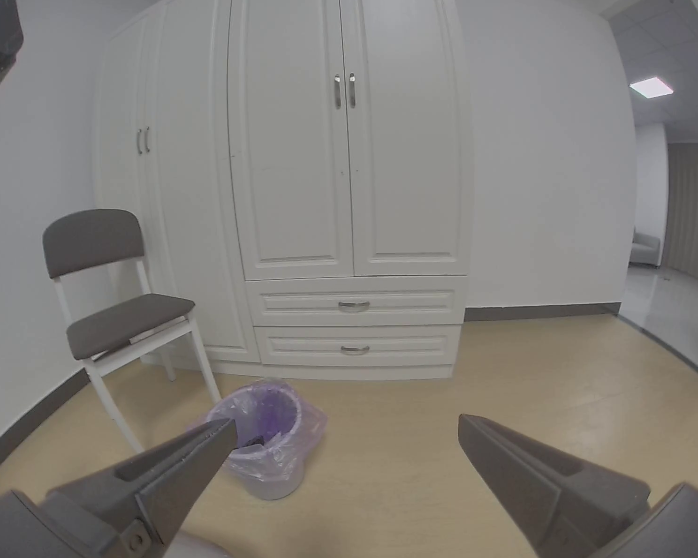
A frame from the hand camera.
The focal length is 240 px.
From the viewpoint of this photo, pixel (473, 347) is 1139 mm away.
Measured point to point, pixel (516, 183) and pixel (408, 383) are 1206 mm apart.
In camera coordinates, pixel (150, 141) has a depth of 714 mm.
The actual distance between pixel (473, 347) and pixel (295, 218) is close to 1044 mm.
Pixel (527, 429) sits 614 mm from the camera.
